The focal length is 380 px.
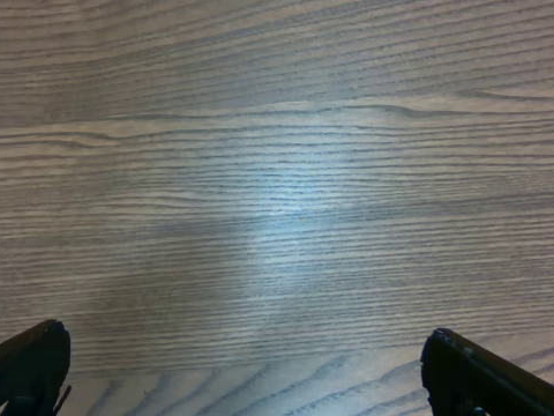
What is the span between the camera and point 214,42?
0.807 ft

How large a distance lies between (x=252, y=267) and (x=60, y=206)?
0.412 ft

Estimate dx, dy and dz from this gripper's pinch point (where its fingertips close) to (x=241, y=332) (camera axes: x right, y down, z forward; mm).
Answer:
(-14, 42, 135)

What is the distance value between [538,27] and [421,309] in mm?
214

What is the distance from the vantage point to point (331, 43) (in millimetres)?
256

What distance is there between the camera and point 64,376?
0.090 meters

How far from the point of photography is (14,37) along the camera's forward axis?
230 mm

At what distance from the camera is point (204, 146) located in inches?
9.37

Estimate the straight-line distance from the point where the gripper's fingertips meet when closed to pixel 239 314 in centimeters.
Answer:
14.0

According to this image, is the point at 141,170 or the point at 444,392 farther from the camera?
the point at 141,170

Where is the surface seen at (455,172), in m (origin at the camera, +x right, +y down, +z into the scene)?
(0.118, -0.023, 0.257)

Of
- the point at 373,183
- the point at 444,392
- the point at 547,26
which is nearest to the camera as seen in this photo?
the point at 444,392

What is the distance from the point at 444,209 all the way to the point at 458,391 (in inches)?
7.39

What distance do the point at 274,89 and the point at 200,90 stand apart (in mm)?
48

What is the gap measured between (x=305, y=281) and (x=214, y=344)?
0.068 meters

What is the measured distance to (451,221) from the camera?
254 millimetres

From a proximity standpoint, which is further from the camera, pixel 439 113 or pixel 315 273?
pixel 439 113

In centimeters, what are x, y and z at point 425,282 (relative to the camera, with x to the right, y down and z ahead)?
(9.4, 4.8, 24.7)

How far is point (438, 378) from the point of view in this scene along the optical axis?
0.301 feet

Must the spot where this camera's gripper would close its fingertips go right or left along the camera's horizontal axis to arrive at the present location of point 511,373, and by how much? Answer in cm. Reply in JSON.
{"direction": "right", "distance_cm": 5.1}

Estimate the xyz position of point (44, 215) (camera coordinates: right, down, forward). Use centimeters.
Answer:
(-14.4, 0.5, 22.1)

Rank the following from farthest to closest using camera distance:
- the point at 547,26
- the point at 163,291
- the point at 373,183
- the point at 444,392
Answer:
the point at 547,26 → the point at 373,183 → the point at 163,291 → the point at 444,392

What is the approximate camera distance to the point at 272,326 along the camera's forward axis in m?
0.232

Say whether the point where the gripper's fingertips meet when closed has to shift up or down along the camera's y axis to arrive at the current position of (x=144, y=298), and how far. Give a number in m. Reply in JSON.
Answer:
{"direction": "down", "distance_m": 0.022}

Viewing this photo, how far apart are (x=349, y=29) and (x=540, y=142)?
15.2 cm

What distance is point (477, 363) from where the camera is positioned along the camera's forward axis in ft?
0.255

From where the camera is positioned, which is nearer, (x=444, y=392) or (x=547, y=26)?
(x=444, y=392)
